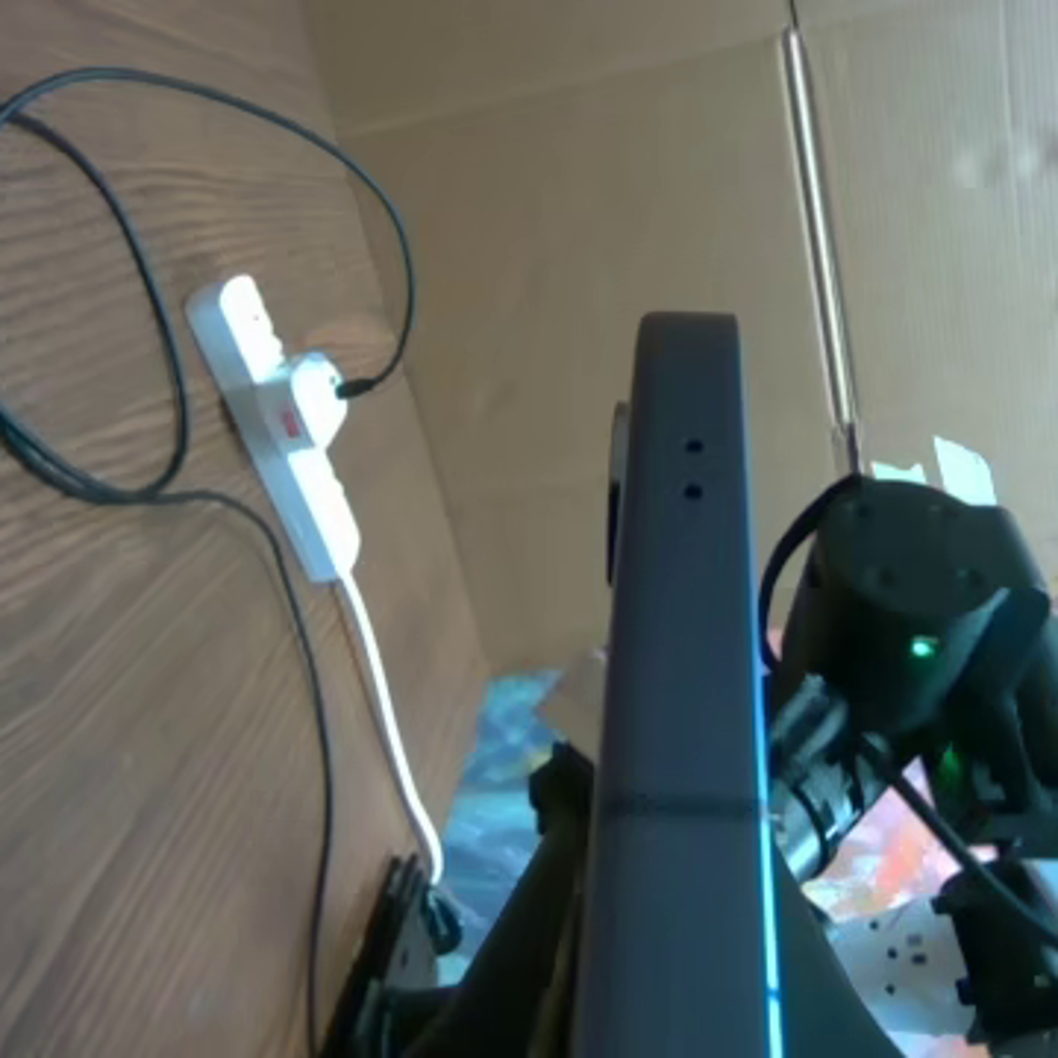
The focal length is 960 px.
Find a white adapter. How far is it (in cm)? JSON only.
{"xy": [286, 407], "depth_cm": 58.0}
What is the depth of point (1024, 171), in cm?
93.3
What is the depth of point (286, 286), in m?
0.724
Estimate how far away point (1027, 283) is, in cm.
97.0
